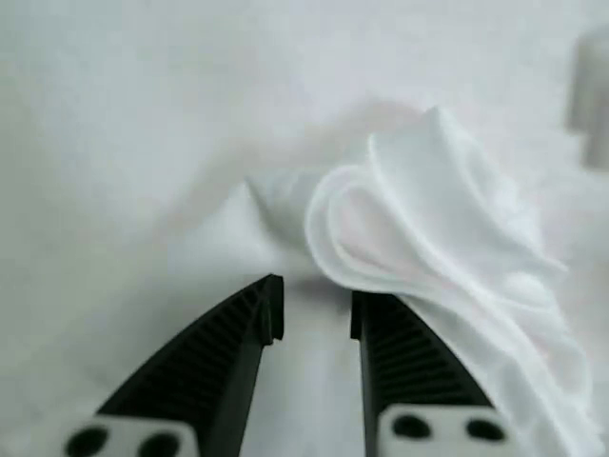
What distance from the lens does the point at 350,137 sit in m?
0.12

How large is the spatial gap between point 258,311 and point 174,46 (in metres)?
0.07

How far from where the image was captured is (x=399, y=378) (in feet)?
0.29

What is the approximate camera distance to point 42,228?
12.8cm

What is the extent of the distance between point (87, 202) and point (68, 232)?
0.01 metres

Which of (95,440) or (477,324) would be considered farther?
(477,324)

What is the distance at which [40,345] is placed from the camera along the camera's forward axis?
0.14 meters

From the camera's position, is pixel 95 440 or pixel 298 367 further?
pixel 298 367

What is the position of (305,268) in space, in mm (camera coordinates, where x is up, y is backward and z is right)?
(-14, -131, 4)

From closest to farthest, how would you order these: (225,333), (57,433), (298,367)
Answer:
(57,433)
(225,333)
(298,367)

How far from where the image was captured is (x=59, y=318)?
0.459ft

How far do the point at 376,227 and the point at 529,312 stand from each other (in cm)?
5.3

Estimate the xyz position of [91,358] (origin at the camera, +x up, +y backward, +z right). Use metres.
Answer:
(-0.044, -0.141, -0.065)

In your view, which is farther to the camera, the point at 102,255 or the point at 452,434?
the point at 102,255

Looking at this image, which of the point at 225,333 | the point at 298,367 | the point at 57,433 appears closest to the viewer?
the point at 57,433

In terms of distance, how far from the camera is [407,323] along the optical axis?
106mm

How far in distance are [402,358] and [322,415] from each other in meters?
0.07

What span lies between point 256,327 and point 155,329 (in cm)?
4.1

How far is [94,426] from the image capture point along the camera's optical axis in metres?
0.07

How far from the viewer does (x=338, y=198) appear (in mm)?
119

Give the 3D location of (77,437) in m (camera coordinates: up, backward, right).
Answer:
(-0.036, -0.073, -0.036)

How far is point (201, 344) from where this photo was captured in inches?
3.94
